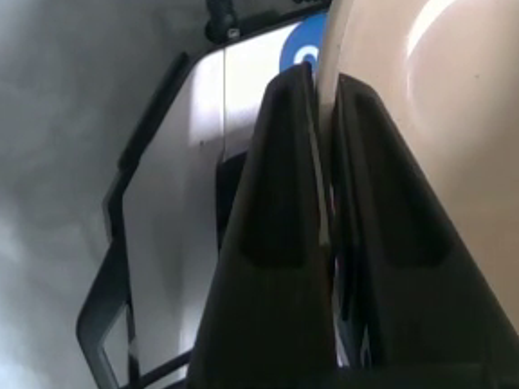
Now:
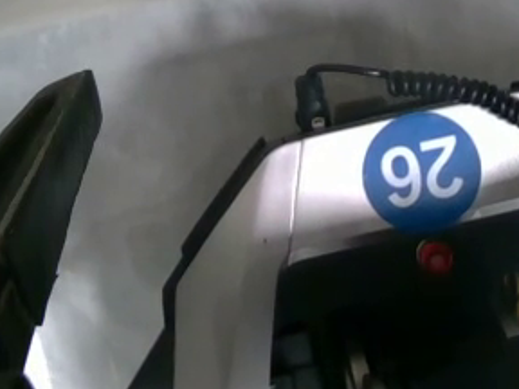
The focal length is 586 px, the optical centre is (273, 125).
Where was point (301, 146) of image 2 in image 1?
[224, 54]
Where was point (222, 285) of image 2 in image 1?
[166, 189]
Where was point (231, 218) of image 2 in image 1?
[168, 126]
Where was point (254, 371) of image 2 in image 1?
[205, 260]
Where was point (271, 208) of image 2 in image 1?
[203, 111]
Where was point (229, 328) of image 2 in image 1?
[177, 226]
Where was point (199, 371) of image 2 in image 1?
[153, 270]
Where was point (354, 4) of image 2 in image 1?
out of view
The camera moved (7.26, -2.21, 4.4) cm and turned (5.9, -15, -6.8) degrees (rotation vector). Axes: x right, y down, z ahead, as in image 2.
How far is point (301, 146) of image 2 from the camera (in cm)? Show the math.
Match in image 1: (224, 54)
Lens distortion: small
Without the rotation = (224, 54) rotated by (-5.9, 15, 6.8) degrees = (383, 118)
Disparity in x = 383 - 301 = 82 px
Pixels from centre = 383 - 273 = 110 px
Depth = (focal length * move right - pixels from centre * move ahead) / disparity = (586 * 7.26 - 110 * 4.4) / 82 = (4254.36 - 484) / 82 = 3770.36 / 82 = 46.0 cm
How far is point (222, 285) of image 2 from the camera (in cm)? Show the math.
Match in image 1: (166, 189)
Lens distortion: small
Without the rotation = (166, 189) rotated by (-5.9, 15, 6.8) degrees = (310, 246)
Disparity in x = 310 - 222 = 88 px
Pixels from centre = 310 - 273 = 37 px
Depth = (focal length * move right - pixels from centre * move ahead) / disparity = (586 * 7.26 - 37 * 4.4) / 88 = (4254.36 - 162.8) / 88 = 4091.56 / 88 = 46.5 cm
